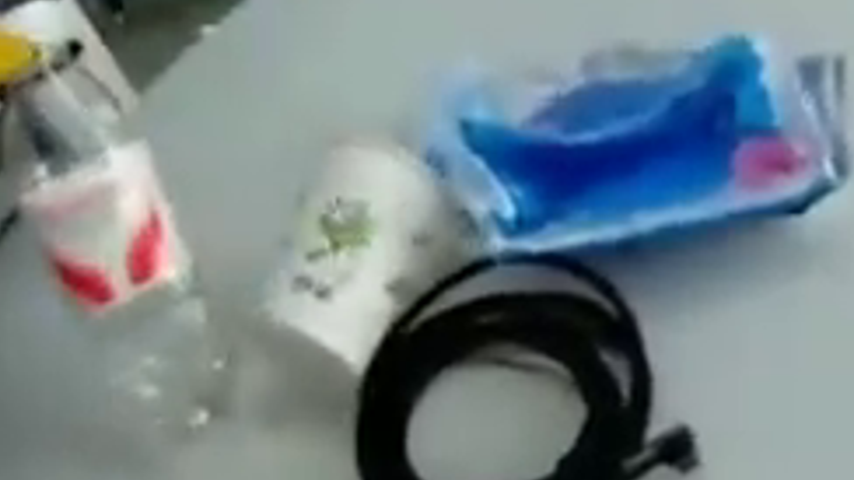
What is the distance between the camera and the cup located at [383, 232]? Approx. 28.6 cm.
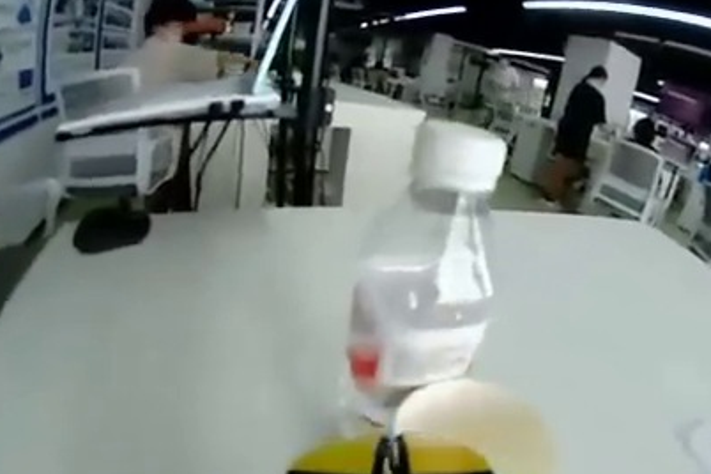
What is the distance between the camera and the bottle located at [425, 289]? Approx. 13.1 cm.
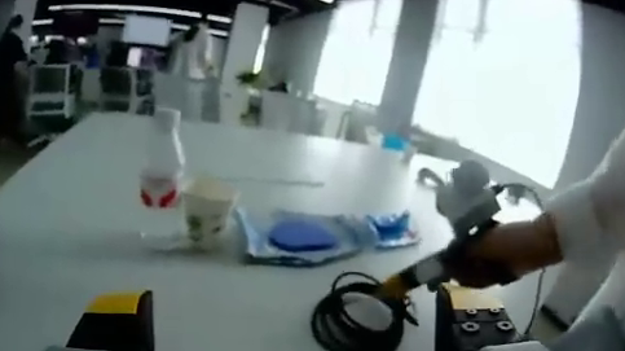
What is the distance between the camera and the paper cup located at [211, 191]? Approx. 35.9 cm.
